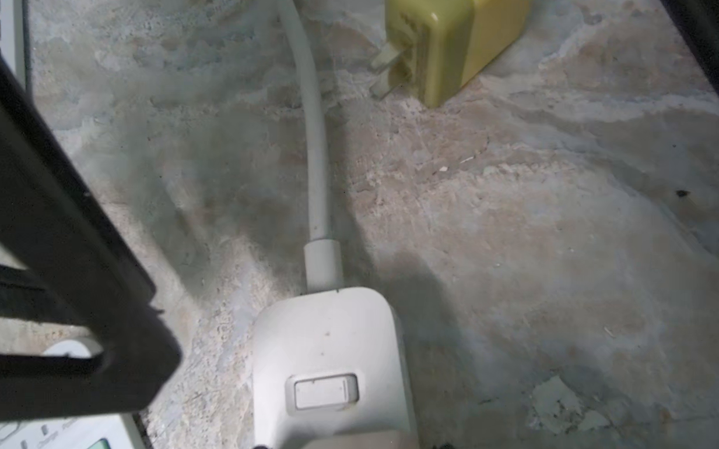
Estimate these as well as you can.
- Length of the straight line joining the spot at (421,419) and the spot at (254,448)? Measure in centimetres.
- around 5.1 cm
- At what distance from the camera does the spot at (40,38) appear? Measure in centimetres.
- around 17.9 cm
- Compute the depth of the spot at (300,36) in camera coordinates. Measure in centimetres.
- around 16.3 cm
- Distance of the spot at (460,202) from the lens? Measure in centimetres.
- around 13.5 cm
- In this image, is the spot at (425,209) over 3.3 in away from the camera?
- yes
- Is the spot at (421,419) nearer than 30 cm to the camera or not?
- yes
